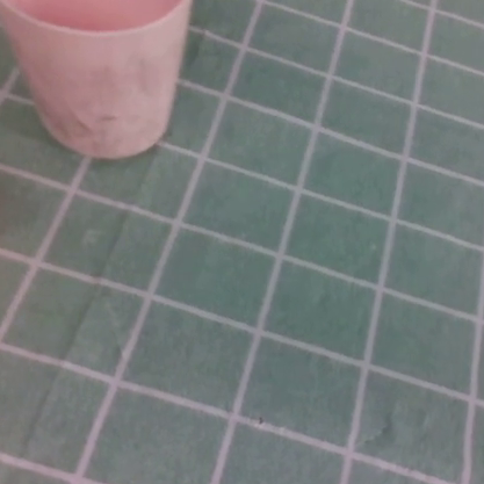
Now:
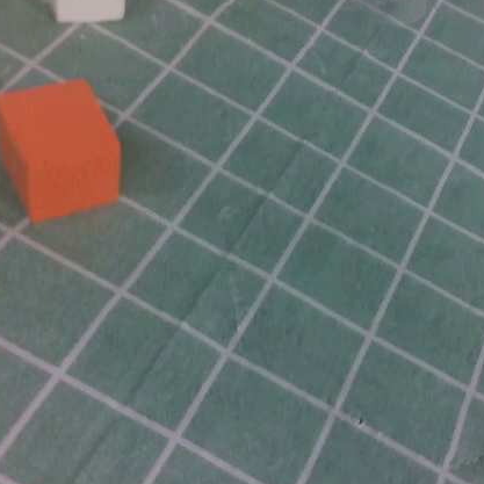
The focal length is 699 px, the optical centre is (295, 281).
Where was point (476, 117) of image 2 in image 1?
[332, 79]
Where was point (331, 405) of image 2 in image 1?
[229, 411]
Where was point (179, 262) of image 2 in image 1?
[49, 301]
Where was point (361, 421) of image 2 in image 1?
[261, 421]
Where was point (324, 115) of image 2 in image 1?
[178, 110]
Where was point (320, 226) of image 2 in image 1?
[191, 230]
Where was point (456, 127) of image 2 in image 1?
[314, 93]
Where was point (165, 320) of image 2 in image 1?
[44, 365]
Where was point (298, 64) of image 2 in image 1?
hidden
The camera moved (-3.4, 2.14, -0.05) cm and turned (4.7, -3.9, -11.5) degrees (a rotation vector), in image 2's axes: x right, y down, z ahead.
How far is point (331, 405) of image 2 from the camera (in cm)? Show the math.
Same point in image 1: (229, 411)
Lens distortion: small
Corrected for the turn = (229, 411) rotated by (-4.7, 3.9, 11.5) degrees = (245, 459)
Disparity in x = 245 − 331 = -86 px
Pixels from centre = 245 − 295 = -50 px
Depth = (focal length × move right − pixels from centre × move ahead) / disparity = (699 × (-3.4) − (-50) × (-0.05)) / (-86) = (-2376.6 − 2.5) / (-86) = -2379.1 / (-86) = 27.7 cm
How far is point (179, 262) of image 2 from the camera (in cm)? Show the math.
Same point in image 1: (49, 301)
Lens distortion: small
Corrected for the turn = (49, 301) rotated by (-4.7, 3.9, 11.5) degrees = (96, 313)
Disparity in x = 96 − 179 = -83 px
Pixels from centre = 96 − 295 = -199 px
Depth = (focal length × move right − pixels from centre × move ahead) / disparity = (699 × (-3.4) − (-199) × (-0.05)) / (-83) = (-2376.6 − 9.95) / (-83) = -2386.55 / (-83) = 28.8 cm
